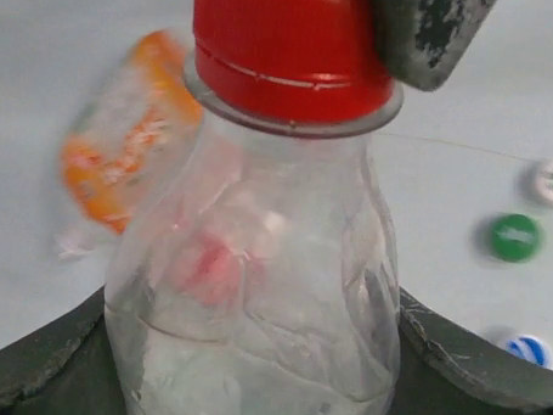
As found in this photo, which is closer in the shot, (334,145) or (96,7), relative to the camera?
(334,145)

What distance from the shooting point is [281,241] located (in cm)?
8.0

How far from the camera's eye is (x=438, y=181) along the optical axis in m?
0.359

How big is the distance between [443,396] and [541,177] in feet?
0.948

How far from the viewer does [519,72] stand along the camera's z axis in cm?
35.6

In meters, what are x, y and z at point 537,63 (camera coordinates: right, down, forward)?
(0.175, -0.096, 0.354)

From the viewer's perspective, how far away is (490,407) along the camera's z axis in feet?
0.214

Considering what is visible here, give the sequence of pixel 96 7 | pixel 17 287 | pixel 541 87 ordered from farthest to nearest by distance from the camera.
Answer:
1. pixel 96 7
2. pixel 17 287
3. pixel 541 87

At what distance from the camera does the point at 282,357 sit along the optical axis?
0.271 ft

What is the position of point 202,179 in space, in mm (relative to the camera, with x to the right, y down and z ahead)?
(-12, -4, 82)

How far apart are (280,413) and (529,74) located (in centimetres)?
34.1

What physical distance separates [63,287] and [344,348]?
1.345ft

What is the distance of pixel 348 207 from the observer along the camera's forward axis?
0.269 feet

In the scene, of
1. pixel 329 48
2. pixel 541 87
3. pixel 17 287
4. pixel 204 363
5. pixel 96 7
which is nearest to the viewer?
pixel 329 48

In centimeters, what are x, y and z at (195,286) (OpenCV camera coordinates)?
(-1.3, 1.3, 8.4)

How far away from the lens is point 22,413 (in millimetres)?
68

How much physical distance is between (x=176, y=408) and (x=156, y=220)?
3.3 centimetres

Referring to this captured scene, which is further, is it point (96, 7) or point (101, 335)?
point (96, 7)

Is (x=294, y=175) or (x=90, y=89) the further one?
(x=90, y=89)

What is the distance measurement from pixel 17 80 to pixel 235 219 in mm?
519

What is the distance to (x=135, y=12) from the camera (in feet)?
1.578

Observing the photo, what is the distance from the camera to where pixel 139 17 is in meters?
0.478
